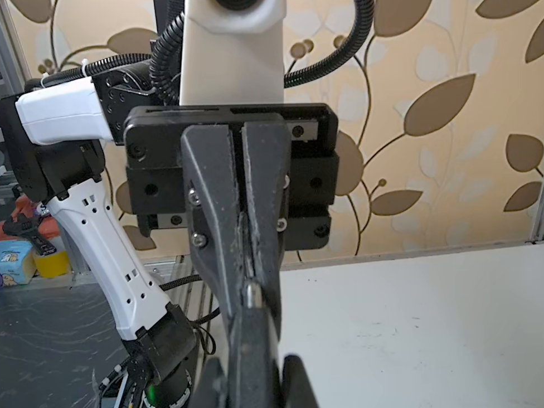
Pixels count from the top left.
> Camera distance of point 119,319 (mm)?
Approx. 483 mm.
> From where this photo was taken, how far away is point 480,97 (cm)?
Approx. 72.5 cm.
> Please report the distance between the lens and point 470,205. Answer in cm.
Approx. 84.2 cm.
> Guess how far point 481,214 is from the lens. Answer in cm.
Approx. 85.4 cm.
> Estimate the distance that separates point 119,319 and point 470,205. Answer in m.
Approx. 0.732 m.
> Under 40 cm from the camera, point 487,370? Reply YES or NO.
NO.
